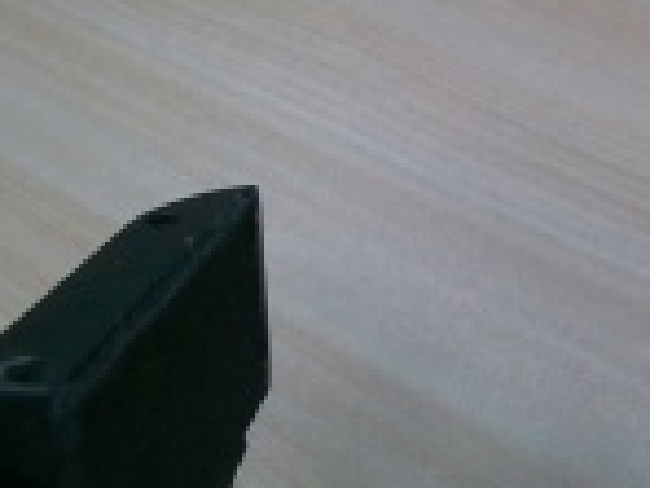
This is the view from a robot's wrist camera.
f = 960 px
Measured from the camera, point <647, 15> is 0.161 meters away.
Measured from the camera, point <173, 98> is 0.177 meters away.
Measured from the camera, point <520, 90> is 0.159 meters away.
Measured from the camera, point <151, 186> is 0.166 meters away.
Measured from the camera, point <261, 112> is 0.170 meters away.
